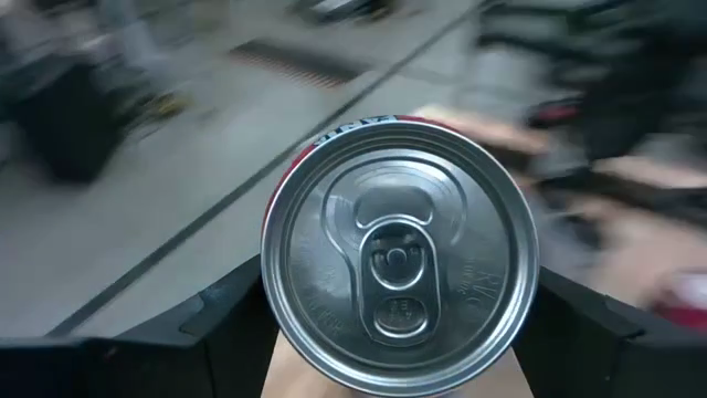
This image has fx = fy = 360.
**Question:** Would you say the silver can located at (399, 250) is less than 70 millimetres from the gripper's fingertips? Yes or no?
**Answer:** Yes

